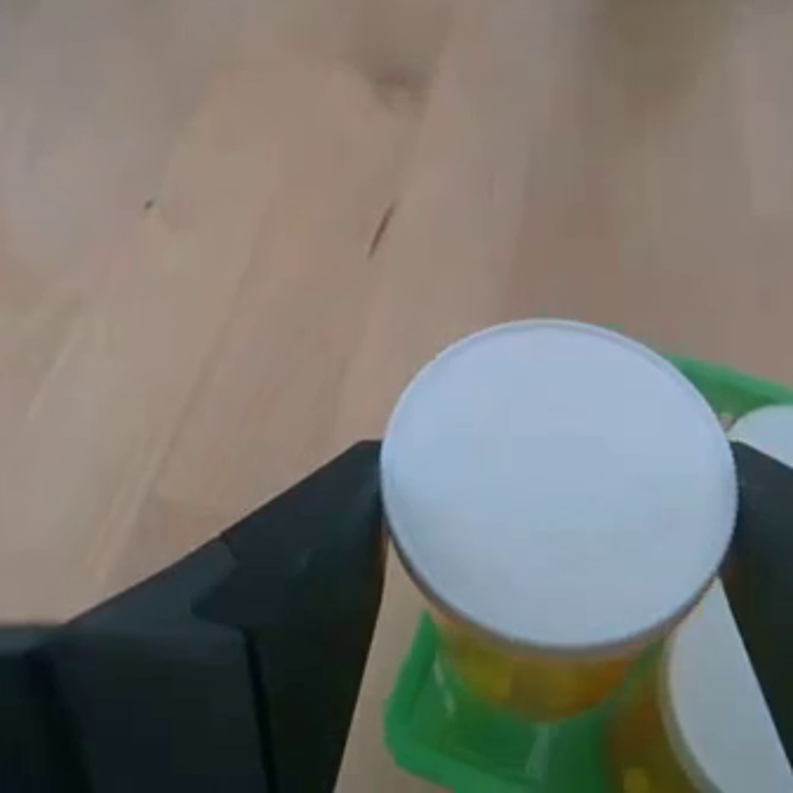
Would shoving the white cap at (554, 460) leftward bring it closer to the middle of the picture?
yes
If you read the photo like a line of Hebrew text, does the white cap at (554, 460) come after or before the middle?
before
